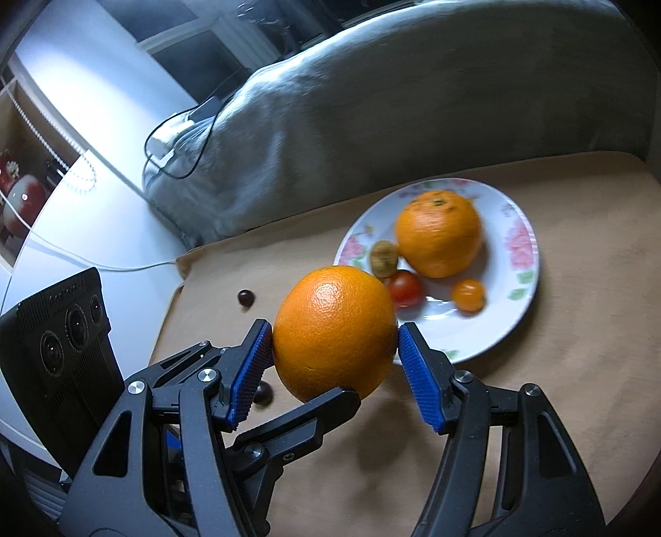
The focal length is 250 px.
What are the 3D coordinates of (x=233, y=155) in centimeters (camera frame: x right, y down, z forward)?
(-12.3, -13.3, 28.2)

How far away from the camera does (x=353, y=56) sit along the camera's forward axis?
16.1 cm

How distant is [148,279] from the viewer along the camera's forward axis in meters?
0.44

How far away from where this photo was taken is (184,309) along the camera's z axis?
44.1 centimetres

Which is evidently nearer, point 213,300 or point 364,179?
point 364,179

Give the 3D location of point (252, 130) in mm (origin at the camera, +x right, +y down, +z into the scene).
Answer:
(-88, -145, 247)

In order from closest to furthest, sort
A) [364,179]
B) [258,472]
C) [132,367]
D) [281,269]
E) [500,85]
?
[258,472] < [500,85] < [364,179] < [281,269] < [132,367]

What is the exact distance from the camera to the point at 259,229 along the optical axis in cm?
39.6

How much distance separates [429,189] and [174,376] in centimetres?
26.6

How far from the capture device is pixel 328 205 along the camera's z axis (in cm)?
31.5

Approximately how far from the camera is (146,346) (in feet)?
1.35

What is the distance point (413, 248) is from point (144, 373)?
21.5cm

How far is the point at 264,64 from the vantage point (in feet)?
2.48

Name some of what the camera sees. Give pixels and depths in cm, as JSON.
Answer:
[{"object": "tomato", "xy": [404, 288], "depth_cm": 19.4}, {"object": "large orange", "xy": [335, 330], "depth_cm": 10.1}, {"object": "small orange fruit", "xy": [468, 294], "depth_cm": 16.7}, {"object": "flowered plate", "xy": [525, 248], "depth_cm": 14.9}]

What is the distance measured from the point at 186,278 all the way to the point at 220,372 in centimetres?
51.8

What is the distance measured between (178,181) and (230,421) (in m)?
0.41

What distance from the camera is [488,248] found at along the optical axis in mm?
184
